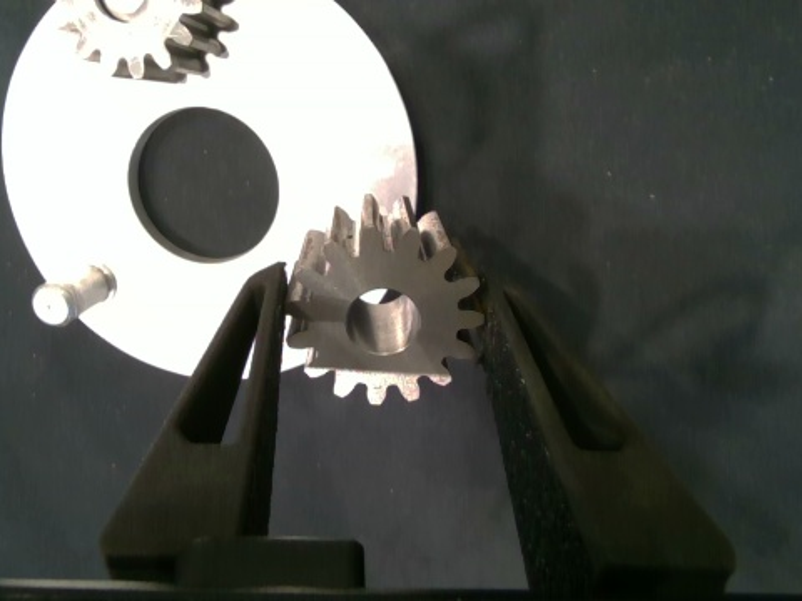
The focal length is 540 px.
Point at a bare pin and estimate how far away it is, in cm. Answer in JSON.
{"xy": [67, 301], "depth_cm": 16.6}
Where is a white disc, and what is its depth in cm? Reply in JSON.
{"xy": [335, 117], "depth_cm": 16.6}
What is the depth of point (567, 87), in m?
0.163
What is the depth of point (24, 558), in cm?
24.6
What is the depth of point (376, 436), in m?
0.208
